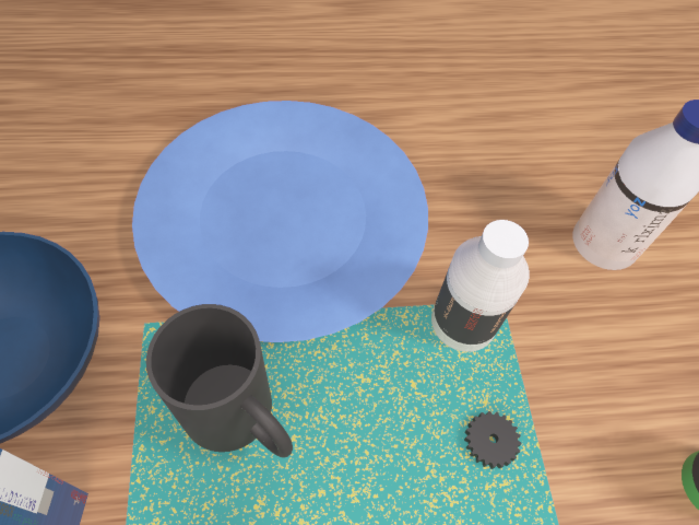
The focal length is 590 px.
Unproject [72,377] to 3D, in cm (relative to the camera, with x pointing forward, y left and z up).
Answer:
(40.4, 19.0, -7.9)

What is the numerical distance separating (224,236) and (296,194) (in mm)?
79

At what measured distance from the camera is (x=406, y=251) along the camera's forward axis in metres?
0.513

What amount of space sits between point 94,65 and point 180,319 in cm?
39.3

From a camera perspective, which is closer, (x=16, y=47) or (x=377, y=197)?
(x=377, y=197)

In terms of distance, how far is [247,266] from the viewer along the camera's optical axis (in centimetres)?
51.0

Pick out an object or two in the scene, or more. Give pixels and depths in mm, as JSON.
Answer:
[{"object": "bottle", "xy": [642, 193], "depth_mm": 446}, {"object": "plate", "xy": [282, 218], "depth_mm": 537}, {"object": "gear", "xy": [488, 448], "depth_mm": 436}, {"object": "mug", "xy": [211, 372], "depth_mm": 460}]

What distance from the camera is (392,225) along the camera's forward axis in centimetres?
53.0

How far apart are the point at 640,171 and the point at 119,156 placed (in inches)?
18.13

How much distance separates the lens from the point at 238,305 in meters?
0.482

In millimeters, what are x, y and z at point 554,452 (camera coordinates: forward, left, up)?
(445, -155, -144)

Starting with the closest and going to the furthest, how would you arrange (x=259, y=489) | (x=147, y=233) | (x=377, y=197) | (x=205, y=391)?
(x=259, y=489) → (x=205, y=391) → (x=147, y=233) → (x=377, y=197)

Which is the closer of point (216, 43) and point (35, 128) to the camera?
point (35, 128)

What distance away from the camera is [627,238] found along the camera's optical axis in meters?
0.489

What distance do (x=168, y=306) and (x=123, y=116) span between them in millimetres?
226

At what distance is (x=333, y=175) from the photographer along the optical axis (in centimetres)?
56.5

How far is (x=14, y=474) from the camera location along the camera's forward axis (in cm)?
31.5

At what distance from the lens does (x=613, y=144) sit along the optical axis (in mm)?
609
